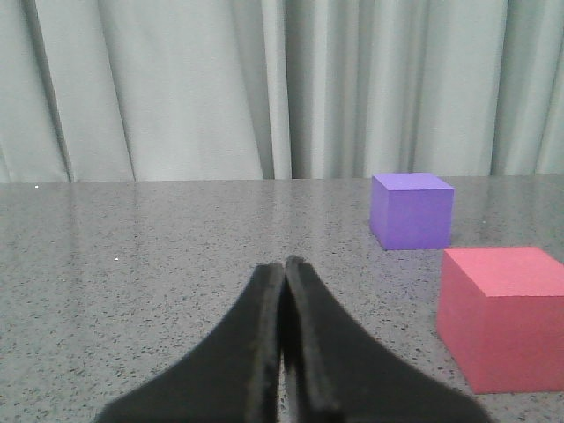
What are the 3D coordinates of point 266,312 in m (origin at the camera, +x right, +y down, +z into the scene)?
(-0.003, 0.025, 0.089)

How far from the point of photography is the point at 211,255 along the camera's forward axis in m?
0.406

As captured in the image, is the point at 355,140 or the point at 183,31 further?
the point at 355,140

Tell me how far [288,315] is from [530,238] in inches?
16.15

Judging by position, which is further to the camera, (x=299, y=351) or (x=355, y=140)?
(x=355, y=140)

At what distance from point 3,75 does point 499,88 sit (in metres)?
0.715

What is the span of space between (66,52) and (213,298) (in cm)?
45.4

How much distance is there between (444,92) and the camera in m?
0.649

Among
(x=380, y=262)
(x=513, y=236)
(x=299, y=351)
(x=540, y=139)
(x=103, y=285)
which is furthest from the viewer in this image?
(x=540, y=139)

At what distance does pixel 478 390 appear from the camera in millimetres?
233

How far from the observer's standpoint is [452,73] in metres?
0.638

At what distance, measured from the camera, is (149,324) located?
29.9cm

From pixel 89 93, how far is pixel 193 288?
40.5cm

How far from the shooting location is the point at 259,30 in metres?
0.622

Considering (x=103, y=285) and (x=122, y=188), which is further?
(x=122, y=188)

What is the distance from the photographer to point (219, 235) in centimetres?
45.4

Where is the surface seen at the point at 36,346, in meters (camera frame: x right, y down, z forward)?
(-0.157, 0.099, 0.279)

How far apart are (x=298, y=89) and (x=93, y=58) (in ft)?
0.957

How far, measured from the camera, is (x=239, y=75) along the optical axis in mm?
625

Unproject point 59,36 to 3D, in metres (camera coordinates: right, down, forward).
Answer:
(-0.303, -0.211, 0.593)

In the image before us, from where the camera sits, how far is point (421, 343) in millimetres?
275

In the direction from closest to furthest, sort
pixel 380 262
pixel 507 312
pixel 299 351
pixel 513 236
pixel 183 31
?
pixel 299 351
pixel 507 312
pixel 380 262
pixel 513 236
pixel 183 31

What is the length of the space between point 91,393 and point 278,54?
487 millimetres
